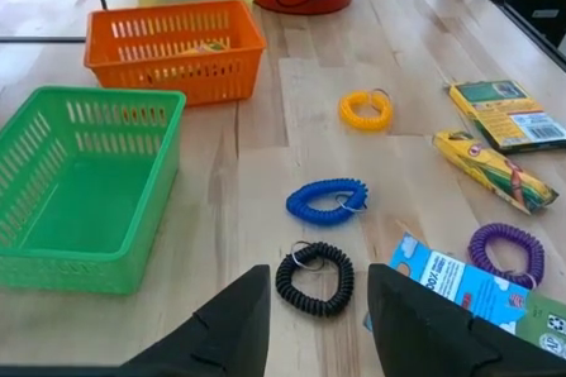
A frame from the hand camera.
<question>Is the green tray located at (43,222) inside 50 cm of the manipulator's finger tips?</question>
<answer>Yes.</answer>
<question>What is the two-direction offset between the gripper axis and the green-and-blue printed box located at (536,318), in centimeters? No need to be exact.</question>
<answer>right 13, down 8</answer>
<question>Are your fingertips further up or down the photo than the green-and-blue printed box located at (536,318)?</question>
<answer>Up.</answer>
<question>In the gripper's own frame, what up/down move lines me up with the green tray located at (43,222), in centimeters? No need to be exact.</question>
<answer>down 5</answer>
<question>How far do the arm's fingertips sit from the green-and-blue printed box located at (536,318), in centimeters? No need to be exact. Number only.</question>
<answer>17</answer>
